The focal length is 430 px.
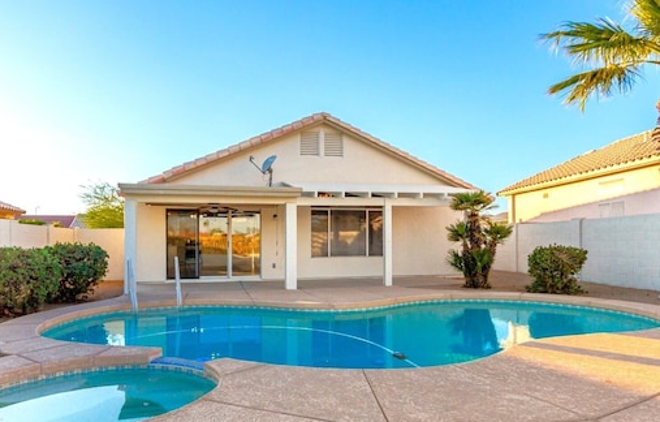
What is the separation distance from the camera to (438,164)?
60.7 feet

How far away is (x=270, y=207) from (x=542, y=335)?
10.5m

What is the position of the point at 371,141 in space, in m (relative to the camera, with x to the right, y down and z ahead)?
(1.65, -2.78, 17.26)

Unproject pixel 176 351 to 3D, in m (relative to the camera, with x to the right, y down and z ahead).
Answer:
(-2.85, 2.59, 7.83)

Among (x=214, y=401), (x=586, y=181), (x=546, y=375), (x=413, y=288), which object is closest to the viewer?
(x=214, y=401)

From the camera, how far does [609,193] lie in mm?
18653

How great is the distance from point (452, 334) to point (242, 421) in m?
6.41

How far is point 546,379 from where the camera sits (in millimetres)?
5126

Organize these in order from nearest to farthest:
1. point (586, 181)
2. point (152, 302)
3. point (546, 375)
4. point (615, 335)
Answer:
point (546, 375), point (615, 335), point (152, 302), point (586, 181)

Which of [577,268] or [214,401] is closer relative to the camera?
[214,401]

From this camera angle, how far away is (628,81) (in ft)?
40.4

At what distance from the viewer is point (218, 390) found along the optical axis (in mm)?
4641

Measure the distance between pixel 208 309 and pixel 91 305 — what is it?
9.41 ft

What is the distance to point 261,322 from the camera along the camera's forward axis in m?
10.2

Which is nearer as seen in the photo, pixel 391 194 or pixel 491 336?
pixel 491 336

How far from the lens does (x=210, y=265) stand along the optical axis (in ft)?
53.3

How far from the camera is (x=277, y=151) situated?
1666 centimetres

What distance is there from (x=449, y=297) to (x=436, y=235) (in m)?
6.27

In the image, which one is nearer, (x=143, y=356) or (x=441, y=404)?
(x=441, y=404)

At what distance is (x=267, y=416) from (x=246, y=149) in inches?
518

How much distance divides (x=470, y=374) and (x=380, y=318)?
530 centimetres

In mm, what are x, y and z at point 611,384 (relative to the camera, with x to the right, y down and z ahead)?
(3175, 1965, 4918)

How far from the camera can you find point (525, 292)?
13060 mm
